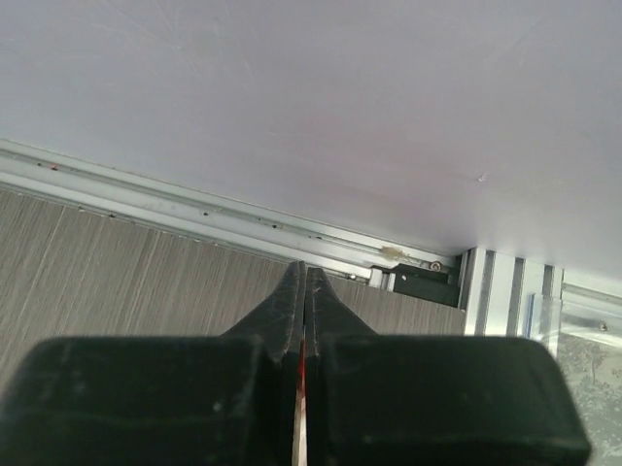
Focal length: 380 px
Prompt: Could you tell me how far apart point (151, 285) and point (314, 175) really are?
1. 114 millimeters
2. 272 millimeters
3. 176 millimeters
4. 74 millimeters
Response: 3

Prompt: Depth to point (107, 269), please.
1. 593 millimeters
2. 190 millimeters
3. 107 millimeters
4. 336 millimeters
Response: 4

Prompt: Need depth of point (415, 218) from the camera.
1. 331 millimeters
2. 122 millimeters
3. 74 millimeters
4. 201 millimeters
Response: 1

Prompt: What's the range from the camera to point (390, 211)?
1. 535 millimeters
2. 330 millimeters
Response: 2

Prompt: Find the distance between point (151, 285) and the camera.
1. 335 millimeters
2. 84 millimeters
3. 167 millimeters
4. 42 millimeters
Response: 1

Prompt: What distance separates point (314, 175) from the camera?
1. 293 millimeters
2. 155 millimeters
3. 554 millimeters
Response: 1

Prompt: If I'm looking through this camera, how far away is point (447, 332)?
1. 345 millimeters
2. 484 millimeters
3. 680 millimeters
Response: 1

